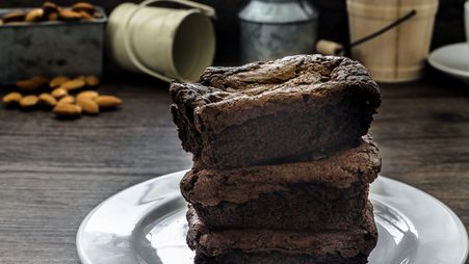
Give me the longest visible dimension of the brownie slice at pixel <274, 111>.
approx. 8.4 centimetres

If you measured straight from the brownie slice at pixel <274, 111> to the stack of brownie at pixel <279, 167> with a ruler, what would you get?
approx. 2.3 centimetres

